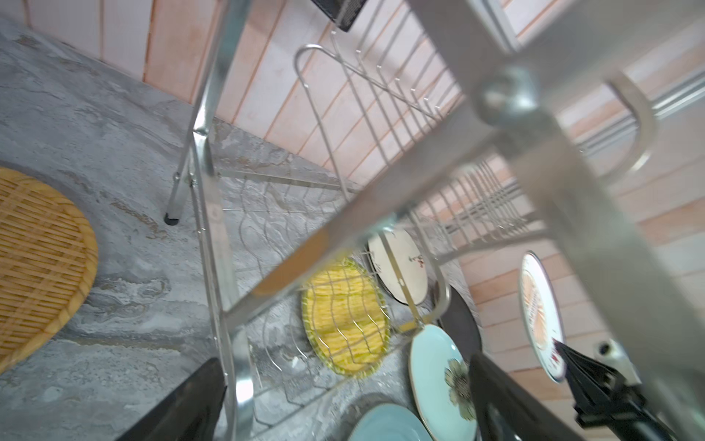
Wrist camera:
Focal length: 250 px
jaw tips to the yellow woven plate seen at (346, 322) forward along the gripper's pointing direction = 232 mm
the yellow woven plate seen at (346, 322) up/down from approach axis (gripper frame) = down 219 mm
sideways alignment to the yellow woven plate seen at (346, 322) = right 6 mm
